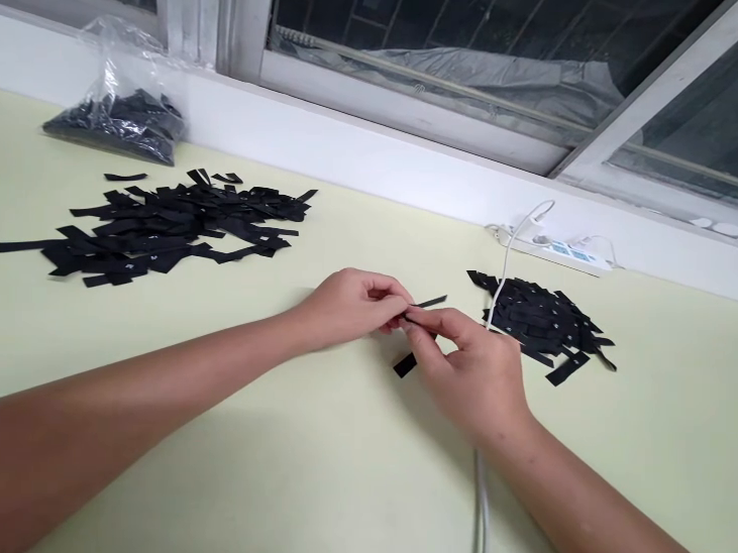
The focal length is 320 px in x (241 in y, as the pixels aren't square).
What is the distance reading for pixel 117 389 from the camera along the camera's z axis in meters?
0.19

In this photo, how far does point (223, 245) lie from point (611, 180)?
73.2 cm

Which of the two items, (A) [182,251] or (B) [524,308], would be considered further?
(B) [524,308]

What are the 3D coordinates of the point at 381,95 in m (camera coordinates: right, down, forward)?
(0.025, -0.466, 0.568)

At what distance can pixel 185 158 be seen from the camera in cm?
50.4

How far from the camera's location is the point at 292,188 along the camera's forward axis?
521 mm

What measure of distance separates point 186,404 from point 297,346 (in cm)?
7.8

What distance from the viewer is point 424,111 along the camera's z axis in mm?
586

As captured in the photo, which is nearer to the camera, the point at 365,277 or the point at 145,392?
the point at 145,392

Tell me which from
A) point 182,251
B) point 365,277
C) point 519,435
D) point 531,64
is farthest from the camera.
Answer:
point 531,64

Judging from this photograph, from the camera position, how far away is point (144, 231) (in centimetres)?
34.2

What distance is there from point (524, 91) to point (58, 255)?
3.079 feet

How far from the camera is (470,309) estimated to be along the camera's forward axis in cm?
42.9

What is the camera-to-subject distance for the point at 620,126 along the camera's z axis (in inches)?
20.45

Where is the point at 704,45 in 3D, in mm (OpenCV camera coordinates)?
(477, -434, 396)

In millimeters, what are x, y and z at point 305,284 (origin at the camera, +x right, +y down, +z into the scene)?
(-74, 11, 382)

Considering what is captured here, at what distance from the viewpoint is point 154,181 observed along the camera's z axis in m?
0.44

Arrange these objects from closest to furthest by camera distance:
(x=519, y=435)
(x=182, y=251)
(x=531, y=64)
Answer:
(x=519, y=435) → (x=182, y=251) → (x=531, y=64)

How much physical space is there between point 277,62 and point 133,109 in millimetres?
277

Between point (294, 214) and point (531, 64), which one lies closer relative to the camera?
point (294, 214)

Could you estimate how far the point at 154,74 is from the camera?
1.495 feet

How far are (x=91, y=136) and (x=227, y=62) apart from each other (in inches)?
11.74

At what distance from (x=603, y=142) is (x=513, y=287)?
42.0cm
